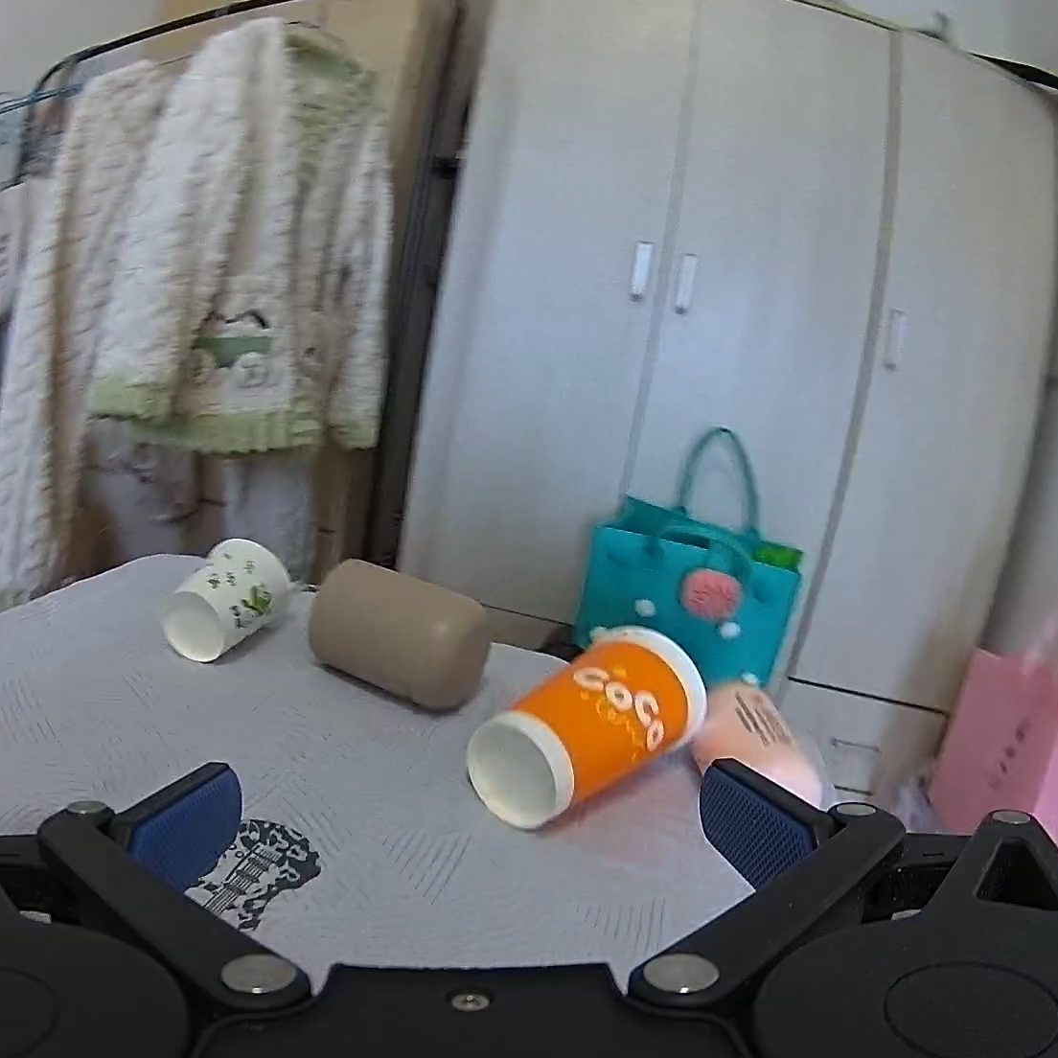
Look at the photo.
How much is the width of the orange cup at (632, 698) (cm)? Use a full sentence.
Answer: The width of the orange cup at (632, 698) is 6.7cm.
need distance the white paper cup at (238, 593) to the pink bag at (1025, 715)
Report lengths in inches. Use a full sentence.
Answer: The distance of the white paper cup at (238, 593) from the pink bag at (1025, 715) is about 38.1in.
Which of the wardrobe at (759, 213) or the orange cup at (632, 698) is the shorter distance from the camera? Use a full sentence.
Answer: In the comparison between the wardrobe at (759, 213) and the orange cup at (632, 698), the closer to the camera is the orange cup.
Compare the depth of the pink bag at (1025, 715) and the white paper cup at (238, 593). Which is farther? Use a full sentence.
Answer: Given the pink bag at (1025, 715) and the white paper cup at (238, 593), the farther one from the lens is the pink bag.
